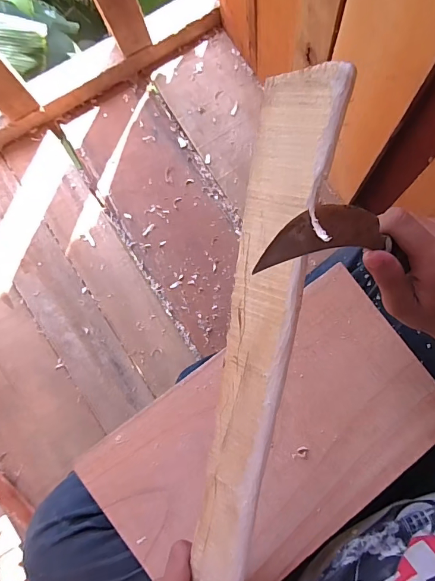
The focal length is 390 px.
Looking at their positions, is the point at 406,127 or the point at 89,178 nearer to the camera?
the point at 406,127

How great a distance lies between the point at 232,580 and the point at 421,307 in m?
0.235

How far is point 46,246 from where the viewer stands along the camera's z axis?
0.683m

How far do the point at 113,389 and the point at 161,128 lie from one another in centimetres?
43.4

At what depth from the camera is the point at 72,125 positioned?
716 mm

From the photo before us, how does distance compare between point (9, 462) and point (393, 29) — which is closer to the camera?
point (393, 29)

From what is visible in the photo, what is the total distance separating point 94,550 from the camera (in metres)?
0.379

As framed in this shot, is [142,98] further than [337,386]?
Yes

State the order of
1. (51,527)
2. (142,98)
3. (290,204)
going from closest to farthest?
(290,204) → (51,527) → (142,98)

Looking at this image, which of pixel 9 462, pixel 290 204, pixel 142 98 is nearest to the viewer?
pixel 290 204

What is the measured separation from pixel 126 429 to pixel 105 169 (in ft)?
1.519

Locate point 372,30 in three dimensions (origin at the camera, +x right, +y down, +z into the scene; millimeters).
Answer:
(147, -240, 367)

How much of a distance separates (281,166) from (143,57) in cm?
58.1

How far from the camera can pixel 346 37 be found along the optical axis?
40.8 cm

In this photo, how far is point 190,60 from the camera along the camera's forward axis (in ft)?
2.303

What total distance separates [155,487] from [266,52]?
0.594m

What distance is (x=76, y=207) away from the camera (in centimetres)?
68.8

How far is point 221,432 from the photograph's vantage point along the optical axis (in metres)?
0.258

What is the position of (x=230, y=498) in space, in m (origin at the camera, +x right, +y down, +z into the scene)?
(0.010, 0.141, 0.258)

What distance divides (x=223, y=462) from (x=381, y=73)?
1.277 ft

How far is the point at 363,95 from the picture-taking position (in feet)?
1.422

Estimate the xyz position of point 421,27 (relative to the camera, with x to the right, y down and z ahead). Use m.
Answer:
(0.165, -0.209, 0.310)

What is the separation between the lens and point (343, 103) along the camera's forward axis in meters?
0.186
